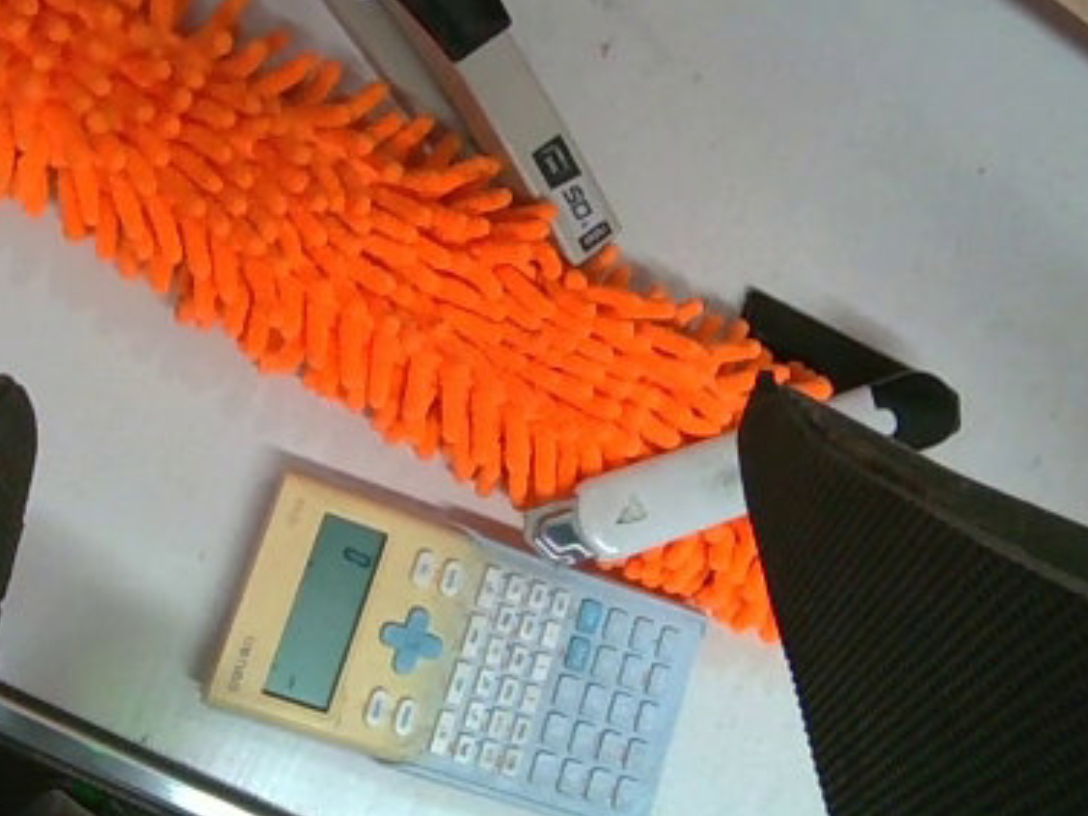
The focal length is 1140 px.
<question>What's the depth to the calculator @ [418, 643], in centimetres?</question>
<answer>37.1</answer>
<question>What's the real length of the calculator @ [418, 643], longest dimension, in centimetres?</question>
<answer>15.7</answer>
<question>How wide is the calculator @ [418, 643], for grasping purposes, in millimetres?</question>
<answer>77</answer>
